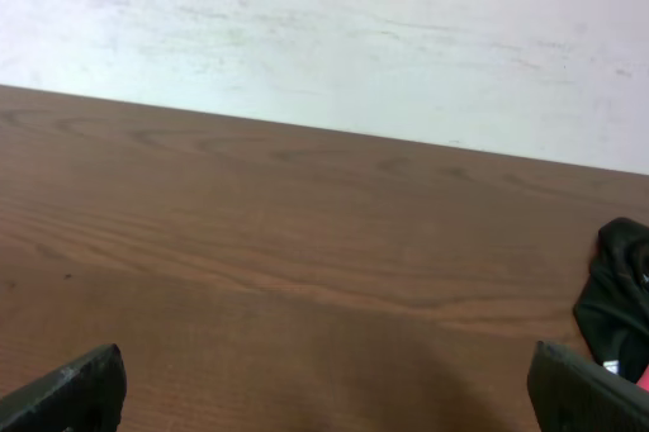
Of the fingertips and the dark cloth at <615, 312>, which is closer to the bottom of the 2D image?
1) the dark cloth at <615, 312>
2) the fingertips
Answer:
2) the fingertips
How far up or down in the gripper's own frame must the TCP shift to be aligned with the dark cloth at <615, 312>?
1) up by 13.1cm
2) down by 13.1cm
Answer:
2) down by 13.1cm
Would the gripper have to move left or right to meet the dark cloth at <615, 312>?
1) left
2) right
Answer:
2) right
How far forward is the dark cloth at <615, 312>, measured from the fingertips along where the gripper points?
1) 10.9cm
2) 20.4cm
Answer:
2) 20.4cm
